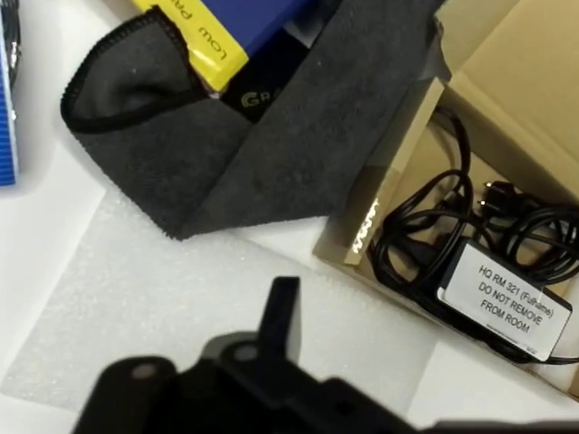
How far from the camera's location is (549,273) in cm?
40.0

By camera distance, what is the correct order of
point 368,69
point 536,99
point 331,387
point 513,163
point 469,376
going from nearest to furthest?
1. point 331,387
2. point 368,69
3. point 536,99
4. point 513,163
5. point 469,376

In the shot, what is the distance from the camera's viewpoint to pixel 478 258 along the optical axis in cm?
35.3

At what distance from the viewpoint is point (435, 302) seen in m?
0.349

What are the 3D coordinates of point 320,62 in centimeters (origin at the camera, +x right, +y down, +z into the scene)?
(1.5, -7.4, 27.5)

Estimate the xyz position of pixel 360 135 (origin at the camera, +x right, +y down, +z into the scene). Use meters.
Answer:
(0.039, -0.045, 0.311)

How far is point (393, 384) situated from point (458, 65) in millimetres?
207

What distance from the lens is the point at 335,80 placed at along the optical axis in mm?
285

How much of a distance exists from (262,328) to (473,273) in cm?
25.7

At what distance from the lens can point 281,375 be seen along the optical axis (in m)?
0.106

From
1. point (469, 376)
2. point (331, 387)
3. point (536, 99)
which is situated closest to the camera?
point (331, 387)

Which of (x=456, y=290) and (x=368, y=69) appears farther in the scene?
(x=456, y=290)

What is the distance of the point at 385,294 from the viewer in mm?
362

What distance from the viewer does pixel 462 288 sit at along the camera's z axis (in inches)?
13.81

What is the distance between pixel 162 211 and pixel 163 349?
0.078 m

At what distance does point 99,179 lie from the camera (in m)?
0.301

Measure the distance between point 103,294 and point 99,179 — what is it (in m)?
0.059

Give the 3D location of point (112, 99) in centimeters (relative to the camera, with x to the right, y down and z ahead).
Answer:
(-7.6, -5.1, 25.6)

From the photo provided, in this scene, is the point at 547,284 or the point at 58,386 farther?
the point at 547,284

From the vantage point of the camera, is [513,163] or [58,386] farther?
[513,163]

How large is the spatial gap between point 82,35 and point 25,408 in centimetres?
18.7

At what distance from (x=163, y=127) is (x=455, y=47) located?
0.164 meters

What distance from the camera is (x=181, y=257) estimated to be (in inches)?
12.25
